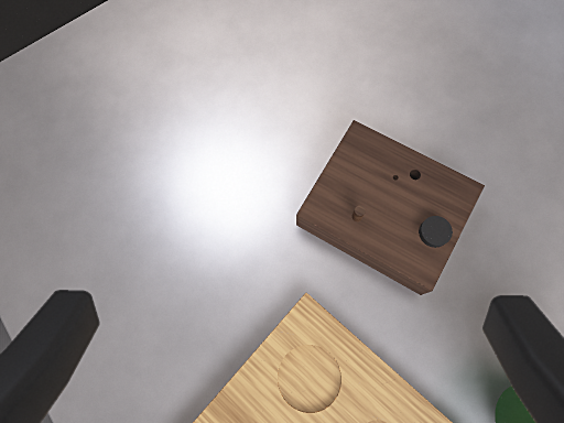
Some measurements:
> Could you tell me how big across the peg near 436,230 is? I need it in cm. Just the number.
3
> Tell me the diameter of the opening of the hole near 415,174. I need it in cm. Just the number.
1
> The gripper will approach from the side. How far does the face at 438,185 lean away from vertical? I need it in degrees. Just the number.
90
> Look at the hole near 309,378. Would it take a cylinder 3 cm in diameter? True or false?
True.
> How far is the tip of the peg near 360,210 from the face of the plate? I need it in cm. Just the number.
2
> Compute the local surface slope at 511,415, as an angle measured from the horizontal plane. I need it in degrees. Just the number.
83
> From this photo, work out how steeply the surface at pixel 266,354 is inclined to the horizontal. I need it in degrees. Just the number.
0
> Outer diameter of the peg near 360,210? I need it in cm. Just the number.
1
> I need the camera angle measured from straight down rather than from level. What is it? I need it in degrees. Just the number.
16
